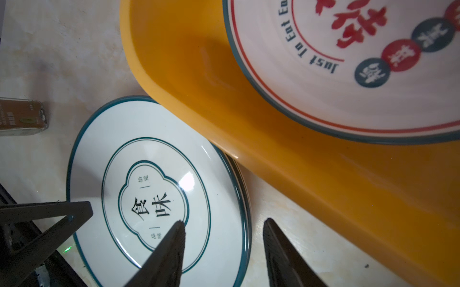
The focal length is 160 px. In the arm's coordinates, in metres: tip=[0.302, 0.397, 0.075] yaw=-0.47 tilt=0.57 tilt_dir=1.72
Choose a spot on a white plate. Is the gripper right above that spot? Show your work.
White plate: at (152, 176)
Going straight down, the gripper lands at: (235, 207)
Error right in the picture: about -0.090 m
Error up in the picture: about 0.013 m
Picture right, in the arm's axes = (cos(yaw), sin(yaw)) = (cos(-0.47), sin(-0.47)) = (0.892, -0.453)
Picture up, in the arm's axes = (-sin(yaw), cos(yaw)) = (0.453, 0.892)
Move = error right * picture right + error up * picture up = -0.090 * (0.892, -0.453) + 0.013 * (0.453, 0.892) = (-0.074, 0.052) m
Goal = tip + move = (0.302, 0.397) + (-0.074, 0.052) = (0.228, 0.449) m
Distance to move = sqrt((-0.074)^2 + 0.052^2) = 0.090 m
Lined up (within 0.02 m)? 0.090 >= 0.02, so no
